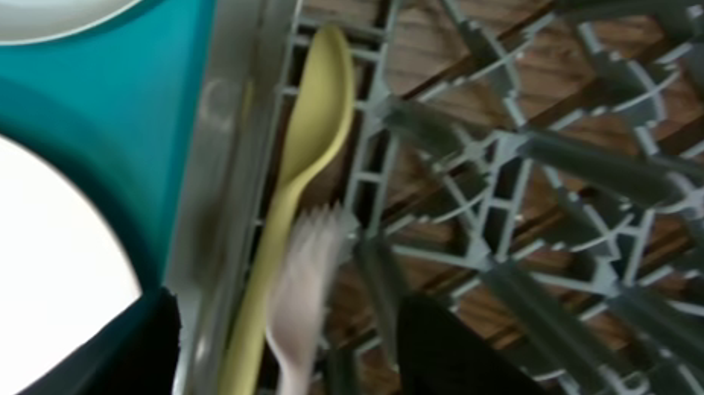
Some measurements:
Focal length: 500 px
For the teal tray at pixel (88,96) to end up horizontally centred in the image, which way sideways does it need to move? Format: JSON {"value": "right"}
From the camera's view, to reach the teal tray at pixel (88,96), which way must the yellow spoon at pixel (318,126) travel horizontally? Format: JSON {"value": "left"}
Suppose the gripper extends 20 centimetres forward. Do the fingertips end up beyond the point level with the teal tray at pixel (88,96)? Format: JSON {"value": true}
